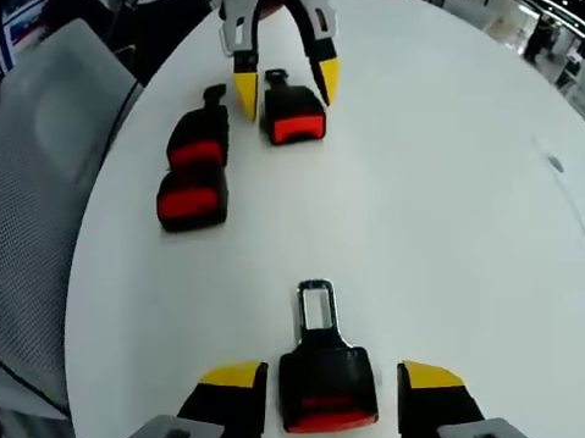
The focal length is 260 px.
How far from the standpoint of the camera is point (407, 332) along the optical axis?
0.476 feet

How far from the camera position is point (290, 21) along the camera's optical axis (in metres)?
0.480

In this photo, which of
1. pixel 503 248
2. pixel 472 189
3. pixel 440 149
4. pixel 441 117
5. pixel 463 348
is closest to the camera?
pixel 463 348

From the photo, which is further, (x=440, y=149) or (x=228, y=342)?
(x=440, y=149)

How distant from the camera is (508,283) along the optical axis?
15.5cm

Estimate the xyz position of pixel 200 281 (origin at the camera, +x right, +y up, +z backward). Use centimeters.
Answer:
(-6.5, -4.2, -16.9)

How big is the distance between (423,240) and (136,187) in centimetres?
25.9

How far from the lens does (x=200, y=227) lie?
0.627 ft

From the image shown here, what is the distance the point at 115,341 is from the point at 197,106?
0.262m

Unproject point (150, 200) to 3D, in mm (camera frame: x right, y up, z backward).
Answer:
(-128, 18, -208)

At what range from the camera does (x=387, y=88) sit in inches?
11.62

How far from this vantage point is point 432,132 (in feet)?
0.813

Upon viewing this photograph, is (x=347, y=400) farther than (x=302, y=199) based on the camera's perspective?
No

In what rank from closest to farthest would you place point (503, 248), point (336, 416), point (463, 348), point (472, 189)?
1. point (336, 416)
2. point (463, 348)
3. point (503, 248)
4. point (472, 189)

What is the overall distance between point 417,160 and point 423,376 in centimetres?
20.1

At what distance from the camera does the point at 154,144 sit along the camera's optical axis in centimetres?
25.0

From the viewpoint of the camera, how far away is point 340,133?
0.794 feet

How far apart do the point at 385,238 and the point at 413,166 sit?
3.38 inches

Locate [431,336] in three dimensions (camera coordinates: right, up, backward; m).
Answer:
(0.092, -0.078, -0.142)

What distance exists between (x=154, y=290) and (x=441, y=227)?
227 millimetres

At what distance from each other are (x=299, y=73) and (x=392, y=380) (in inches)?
13.94

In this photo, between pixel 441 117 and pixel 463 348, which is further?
pixel 441 117

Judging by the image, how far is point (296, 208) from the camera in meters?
0.197
